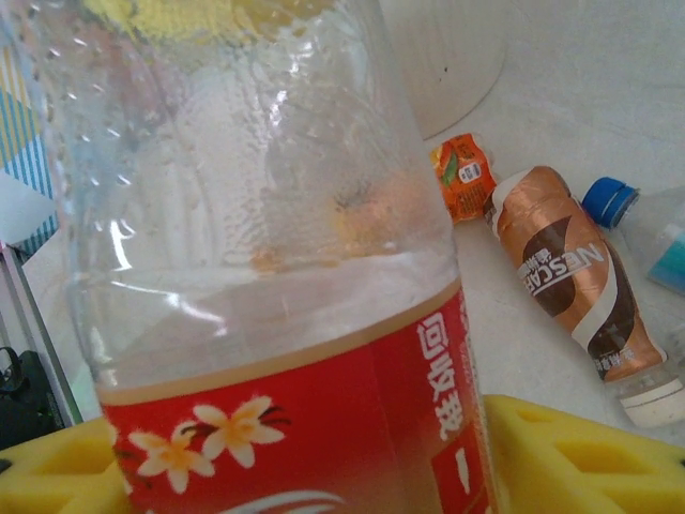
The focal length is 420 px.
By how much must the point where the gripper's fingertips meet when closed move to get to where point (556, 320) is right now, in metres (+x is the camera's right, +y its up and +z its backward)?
(0.135, -0.004, -0.169)

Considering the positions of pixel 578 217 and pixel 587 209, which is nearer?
pixel 578 217

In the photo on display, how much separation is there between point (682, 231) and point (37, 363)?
23.14 inches

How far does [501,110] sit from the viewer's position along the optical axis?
0.38 meters

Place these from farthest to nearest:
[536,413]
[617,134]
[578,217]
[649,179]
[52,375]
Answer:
[52,375], [617,134], [649,179], [578,217], [536,413]

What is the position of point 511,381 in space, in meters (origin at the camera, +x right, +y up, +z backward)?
(0.116, -0.083, -0.281)

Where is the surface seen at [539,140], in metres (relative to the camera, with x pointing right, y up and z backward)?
(0.171, 0.099, -0.352)

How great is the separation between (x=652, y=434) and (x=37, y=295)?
628 mm

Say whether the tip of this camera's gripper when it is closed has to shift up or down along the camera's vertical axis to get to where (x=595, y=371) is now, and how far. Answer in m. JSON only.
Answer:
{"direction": "down", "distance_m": 0.036}

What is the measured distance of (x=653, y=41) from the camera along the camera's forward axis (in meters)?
0.35

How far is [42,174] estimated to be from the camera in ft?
1.91

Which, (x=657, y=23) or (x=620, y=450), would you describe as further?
(x=657, y=23)

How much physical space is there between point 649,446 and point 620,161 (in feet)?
1.05

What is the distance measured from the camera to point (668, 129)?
0.32m

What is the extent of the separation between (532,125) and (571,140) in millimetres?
35

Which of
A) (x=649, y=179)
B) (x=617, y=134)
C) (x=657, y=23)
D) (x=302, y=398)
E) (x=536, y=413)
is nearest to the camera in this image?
(x=302, y=398)

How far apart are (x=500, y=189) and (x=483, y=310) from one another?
0.09 metres

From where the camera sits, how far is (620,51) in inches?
14.21

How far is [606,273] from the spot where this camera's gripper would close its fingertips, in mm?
214

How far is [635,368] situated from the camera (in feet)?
0.75

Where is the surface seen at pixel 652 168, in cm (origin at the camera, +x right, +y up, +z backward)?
(23.2, 6.6, -30.7)

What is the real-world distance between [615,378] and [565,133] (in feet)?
0.68

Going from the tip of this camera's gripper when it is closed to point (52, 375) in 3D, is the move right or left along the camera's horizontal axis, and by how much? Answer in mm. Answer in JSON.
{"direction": "left", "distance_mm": 307}

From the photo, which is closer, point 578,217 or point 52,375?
point 578,217

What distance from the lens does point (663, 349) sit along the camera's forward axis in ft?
0.76

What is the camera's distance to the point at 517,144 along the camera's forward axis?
0.36 meters

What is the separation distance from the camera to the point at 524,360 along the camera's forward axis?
283 millimetres
